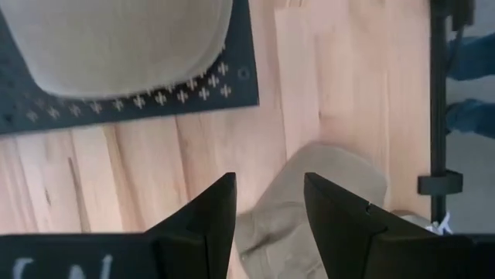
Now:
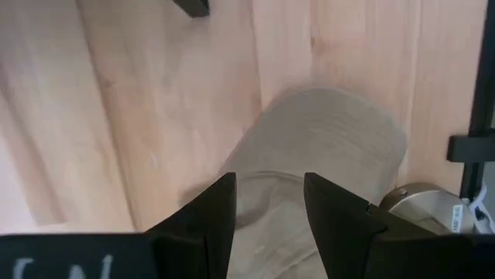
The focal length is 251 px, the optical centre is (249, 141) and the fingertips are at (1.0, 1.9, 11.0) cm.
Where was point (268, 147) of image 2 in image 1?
[292, 185]
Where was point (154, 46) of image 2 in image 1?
[217, 120]
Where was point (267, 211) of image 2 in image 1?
[294, 230]
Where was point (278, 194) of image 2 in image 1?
[300, 219]
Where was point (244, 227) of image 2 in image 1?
[278, 241]
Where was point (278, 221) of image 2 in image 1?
[301, 236]
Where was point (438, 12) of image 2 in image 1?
[400, 96]
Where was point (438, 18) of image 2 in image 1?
[400, 100]
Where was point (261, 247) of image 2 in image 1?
[289, 256]
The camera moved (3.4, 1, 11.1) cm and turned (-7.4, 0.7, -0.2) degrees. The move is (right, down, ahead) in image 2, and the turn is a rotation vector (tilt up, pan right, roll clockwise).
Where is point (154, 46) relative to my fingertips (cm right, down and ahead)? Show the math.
Same point in image 1: (217, 120)
Lens distortion: small
With the camera's turn undone = (217, 120) rotated by (7.4, -0.7, 0.2) degrees = (213, 87)
Parallax in x = 213 - 154 = 59 px
Pixels from centre = 213 - 249 = -36 px
Depth = (focal length * move right - pixels from centre * move ahead) / parallax = (251 * 3.4 - (-36) * 11.1) / 59 = (853.4 - (-399.6)) / 59 = 1253 / 59 = 21.2 cm
Right of the camera = (x - centre x) * depth / focal length = (154 - 249) * 21.2 / 251 = -8.0 cm
Down from the camera = (y - centre y) * depth / focal length = (46 - 141) * 21.2 / 251 = -8.0 cm
From the fingertips = (right, down, depth) - fingertips = (-8.0, -8.0, 21.2) - (1.0, 1.9, 11.0) = (-9.0, -9.9, 10.2) cm
Between the fingers? no
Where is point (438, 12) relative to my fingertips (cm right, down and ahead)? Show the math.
Same point in image 1: (400, 96)
Lens distortion: small
With the camera's turn undone = (400, 96) rotated by (7.4, -0.7, 0.2) degrees = (401, 63)
Parallax in y = 63 - 12 = 51 px
Pixels from centre = 63 - 141 = -78 px
Depth = (focal length * move down - pixels from centre * move ahead) / parallax = (251 * 1 - (-78) * 11.1) / 51 = (251 - (-865.8)) / 51 = 1116.8 / 51 = 21.9 cm
Right of the camera ~ 16.6 cm
Down from the camera ~ -11.3 cm
From the fingertips = (right, down, depth) - fingertips = (16.6, -11.3, 21.9) - (1.0, 1.9, 11.0) = (15.6, -13.2, 10.9) cm
Between the fingers? no
